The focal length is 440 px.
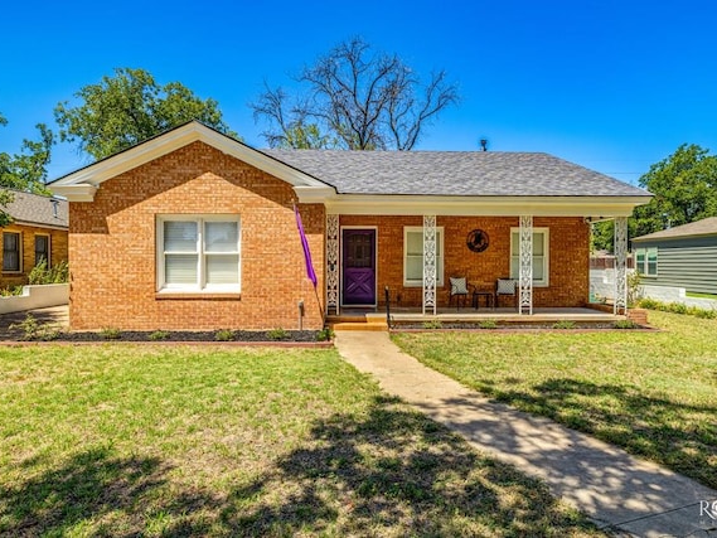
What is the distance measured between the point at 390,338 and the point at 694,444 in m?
6.37

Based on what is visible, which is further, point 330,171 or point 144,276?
point 330,171

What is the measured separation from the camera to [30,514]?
3.17 metres

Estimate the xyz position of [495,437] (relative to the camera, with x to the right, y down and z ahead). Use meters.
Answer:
(1.42, 1.75, 4.53)

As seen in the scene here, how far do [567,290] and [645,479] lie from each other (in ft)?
36.2

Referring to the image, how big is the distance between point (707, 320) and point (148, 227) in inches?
652

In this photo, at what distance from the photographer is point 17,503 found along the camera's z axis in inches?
130

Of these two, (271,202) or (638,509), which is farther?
(271,202)

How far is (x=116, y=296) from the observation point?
1061cm

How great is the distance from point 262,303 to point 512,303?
775cm

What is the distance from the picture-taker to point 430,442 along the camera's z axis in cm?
439

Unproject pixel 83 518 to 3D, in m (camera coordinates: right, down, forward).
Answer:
(-1.93, 1.75, 3.12)

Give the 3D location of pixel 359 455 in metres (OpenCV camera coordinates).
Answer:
(0.01, 1.74, 4.09)

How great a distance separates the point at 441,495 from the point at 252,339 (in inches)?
268

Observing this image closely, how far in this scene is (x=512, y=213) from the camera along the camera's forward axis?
12.0 m

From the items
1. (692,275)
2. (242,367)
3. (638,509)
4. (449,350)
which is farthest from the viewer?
(692,275)

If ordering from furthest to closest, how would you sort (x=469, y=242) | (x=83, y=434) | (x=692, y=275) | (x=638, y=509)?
(x=692, y=275)
(x=469, y=242)
(x=83, y=434)
(x=638, y=509)

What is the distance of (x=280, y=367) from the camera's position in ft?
24.3

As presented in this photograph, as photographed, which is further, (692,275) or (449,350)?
(692,275)

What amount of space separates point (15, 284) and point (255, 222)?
1272 cm

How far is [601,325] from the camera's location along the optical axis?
11293 mm

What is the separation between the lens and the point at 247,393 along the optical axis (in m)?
5.93

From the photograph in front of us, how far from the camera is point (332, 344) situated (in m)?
9.25
